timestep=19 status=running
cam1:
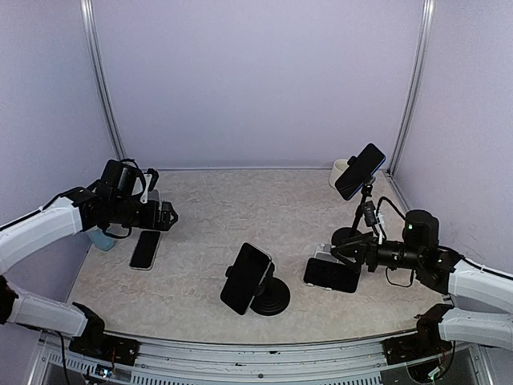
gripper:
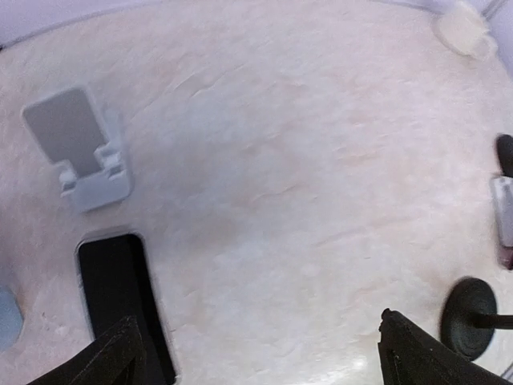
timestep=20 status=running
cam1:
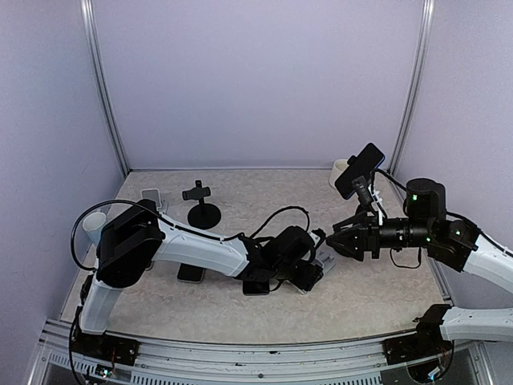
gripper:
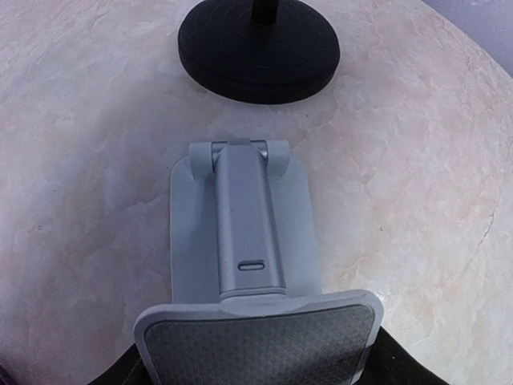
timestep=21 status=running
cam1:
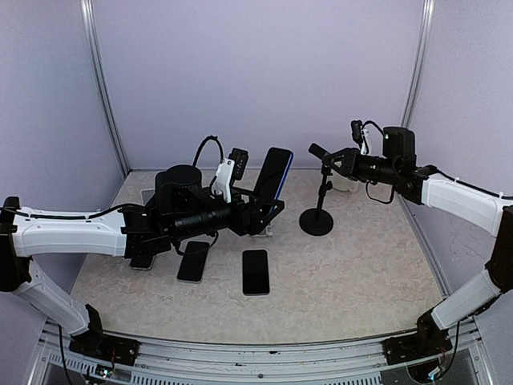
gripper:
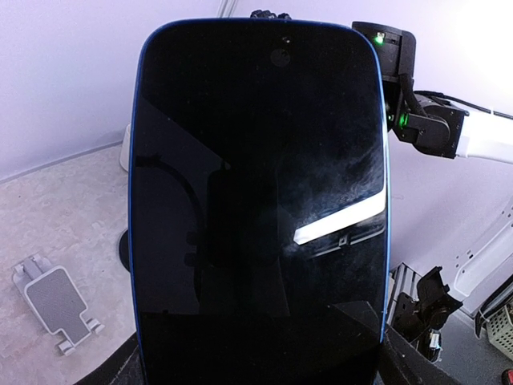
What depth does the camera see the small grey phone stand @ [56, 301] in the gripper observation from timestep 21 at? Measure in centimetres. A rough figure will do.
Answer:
26
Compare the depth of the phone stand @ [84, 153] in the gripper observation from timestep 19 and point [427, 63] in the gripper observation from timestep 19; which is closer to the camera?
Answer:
phone stand @ [84, 153] in the gripper observation from timestep 19
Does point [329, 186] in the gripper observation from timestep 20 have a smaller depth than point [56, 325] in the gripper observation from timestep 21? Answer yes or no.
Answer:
yes
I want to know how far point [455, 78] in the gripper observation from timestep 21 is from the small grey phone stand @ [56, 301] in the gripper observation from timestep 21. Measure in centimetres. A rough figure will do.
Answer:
79
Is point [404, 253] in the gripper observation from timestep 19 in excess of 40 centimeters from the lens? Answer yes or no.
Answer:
no
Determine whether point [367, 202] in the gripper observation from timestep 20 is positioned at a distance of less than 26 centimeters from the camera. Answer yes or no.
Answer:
yes
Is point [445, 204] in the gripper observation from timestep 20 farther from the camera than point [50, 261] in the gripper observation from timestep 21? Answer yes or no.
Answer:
no
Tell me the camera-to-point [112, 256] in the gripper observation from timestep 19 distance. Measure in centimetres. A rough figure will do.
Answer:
23
